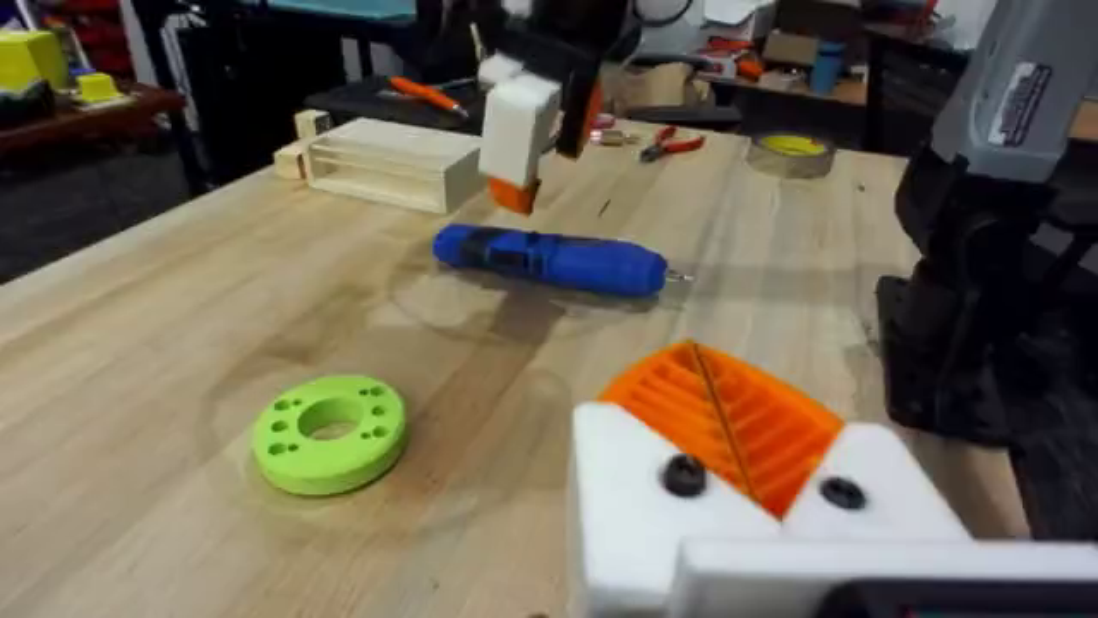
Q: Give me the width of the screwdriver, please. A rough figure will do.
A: 43 mm
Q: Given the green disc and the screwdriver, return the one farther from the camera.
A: the screwdriver
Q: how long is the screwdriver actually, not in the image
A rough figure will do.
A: 206 mm
